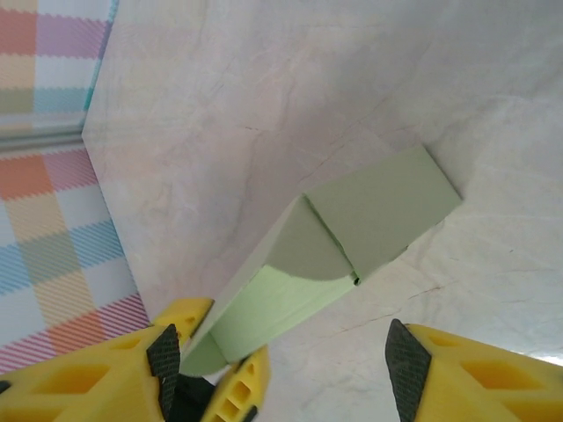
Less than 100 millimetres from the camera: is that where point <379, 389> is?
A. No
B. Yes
A
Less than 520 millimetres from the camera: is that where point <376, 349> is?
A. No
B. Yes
B
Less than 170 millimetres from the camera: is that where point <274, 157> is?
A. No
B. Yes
A
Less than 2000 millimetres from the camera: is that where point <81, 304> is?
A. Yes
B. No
A
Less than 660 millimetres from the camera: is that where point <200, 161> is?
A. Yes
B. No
A
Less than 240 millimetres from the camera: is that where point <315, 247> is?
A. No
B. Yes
B
